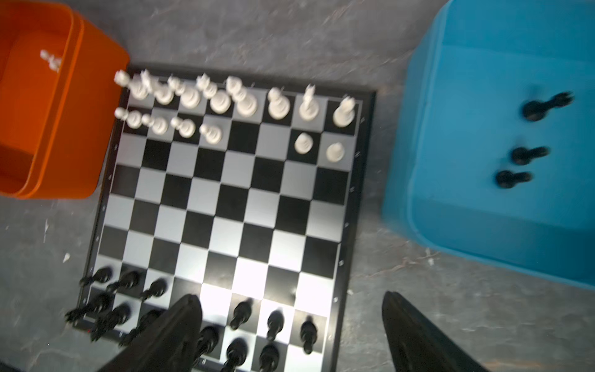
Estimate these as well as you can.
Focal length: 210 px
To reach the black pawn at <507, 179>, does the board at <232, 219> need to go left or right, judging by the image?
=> right
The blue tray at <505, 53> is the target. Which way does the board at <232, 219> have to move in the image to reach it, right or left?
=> right
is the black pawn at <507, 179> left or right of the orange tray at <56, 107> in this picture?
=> right
